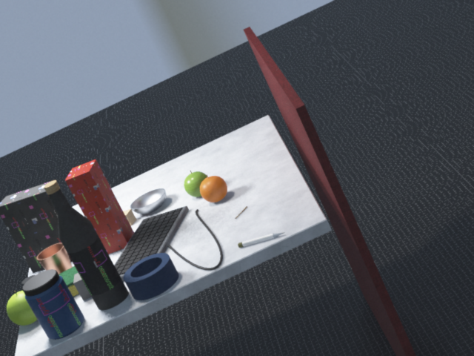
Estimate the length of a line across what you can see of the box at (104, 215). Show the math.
Real size ≈ 22.7 cm
Edge pixels: (78, 166), (122, 249)
Size in pixels = √((122 - 78)² + (249 - 166)²) = 94 px
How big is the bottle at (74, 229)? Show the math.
Real size ≈ 30.6 cm
Edge pixels: (49, 183), (116, 305)
Size in pixels = √((116 - 49)² + (305 - 183)²) = 139 px
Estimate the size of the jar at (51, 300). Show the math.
Real size ≈ 14.7 cm
Edge pixels: (36, 274), (70, 334)
Size in pixels = √((70 - 36)² + (334 - 274)²) = 69 px
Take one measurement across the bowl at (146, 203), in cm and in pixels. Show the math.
Real size ≈ 9.3 cm
Edge pixels: (132, 210), (165, 194)
Size in pixels = √((165 - 132)² + (210 - 194)²) = 37 px
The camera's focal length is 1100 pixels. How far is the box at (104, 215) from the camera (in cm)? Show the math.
Distance = focal length × real size / size in pixels = 1100 × 22.7 / 94 = 265.6 cm
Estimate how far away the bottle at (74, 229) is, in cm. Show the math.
Distance = focal length × real size / size in pixels = 1100 × 30.6 / 139 = 242.2 cm
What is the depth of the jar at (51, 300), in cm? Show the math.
Distance = focal length × real size / size in pixels = 1100 × 14.7 / 69 = 234.3 cm
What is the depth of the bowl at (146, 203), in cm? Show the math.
Distance = focal length × real size / size in pixels = 1100 × 9.3 / 37 = 276.5 cm
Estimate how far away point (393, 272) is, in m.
3.416
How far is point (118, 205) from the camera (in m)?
2.697
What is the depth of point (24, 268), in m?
4.916
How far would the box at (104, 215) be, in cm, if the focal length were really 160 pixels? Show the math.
Distance = focal length × real size / size in pixels = 160 × 22.7 / 94 = 38.6 cm
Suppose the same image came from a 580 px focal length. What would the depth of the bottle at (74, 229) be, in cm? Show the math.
Distance = focal length × real size / size in pixels = 580 × 30.6 / 139 = 127.7 cm
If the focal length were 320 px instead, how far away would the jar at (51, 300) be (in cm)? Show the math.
Distance = focal length × real size / size in pixels = 320 × 14.7 / 69 = 68.2 cm
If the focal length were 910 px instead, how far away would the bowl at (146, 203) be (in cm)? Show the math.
Distance = focal length × real size / size in pixels = 910 × 9.3 / 37 = 228.7 cm
